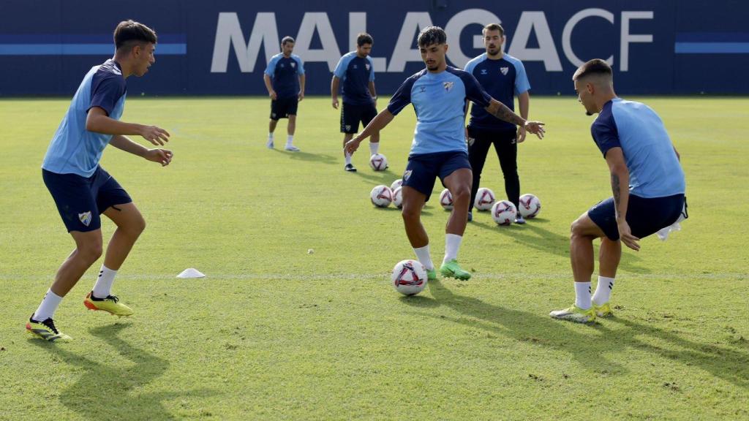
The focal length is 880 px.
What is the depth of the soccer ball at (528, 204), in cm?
1099.2
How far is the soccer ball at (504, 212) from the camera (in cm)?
1050.0
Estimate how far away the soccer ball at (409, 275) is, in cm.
710.2
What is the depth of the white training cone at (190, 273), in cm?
784.0
